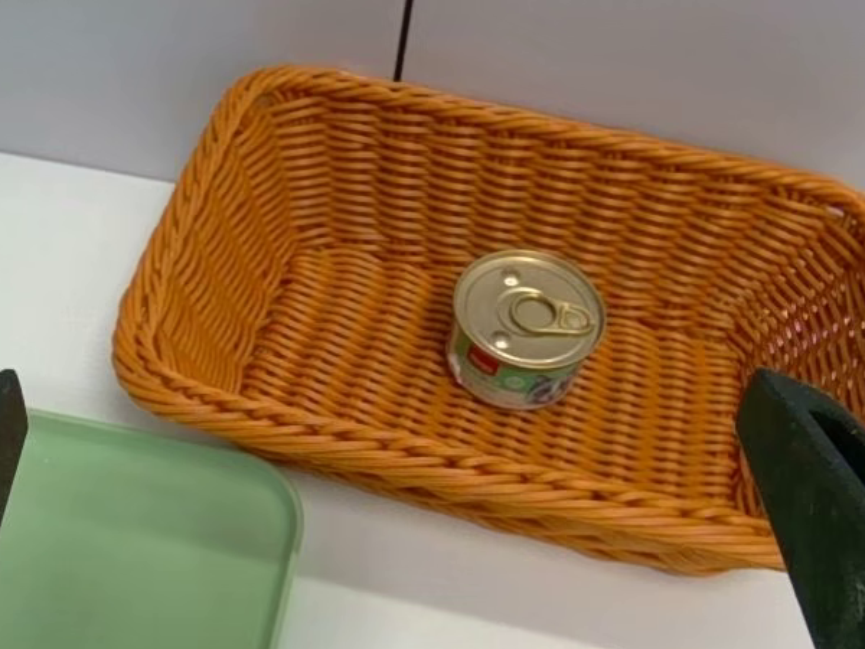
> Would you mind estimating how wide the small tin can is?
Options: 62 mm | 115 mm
62 mm
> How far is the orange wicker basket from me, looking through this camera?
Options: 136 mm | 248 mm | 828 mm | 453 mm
453 mm
